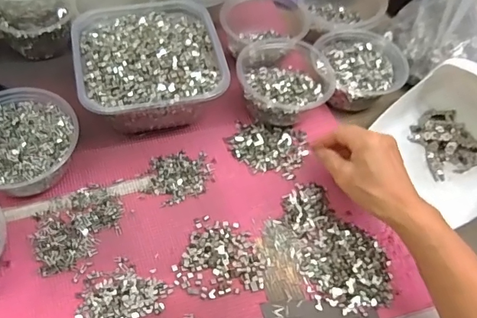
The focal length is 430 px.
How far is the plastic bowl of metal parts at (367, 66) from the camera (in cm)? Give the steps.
Edge pixels: (316, 49), (399, 49)
Physical size ≈ 10.9 cm
Apparent size = 399 - 316 = 83 px
Distance from the camera = focal length × physical size / apparent size = 430 × 10.9 / 83 = 56.5 cm
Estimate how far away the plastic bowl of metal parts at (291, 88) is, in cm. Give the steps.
Edge pixels: (237, 78), (335, 78)
Physical size ≈ 12.4 cm
Apparent size = 335 - 237 = 98 px
Distance from the camera = focal length × physical size / apparent size = 430 × 12.4 / 98 = 54.4 cm
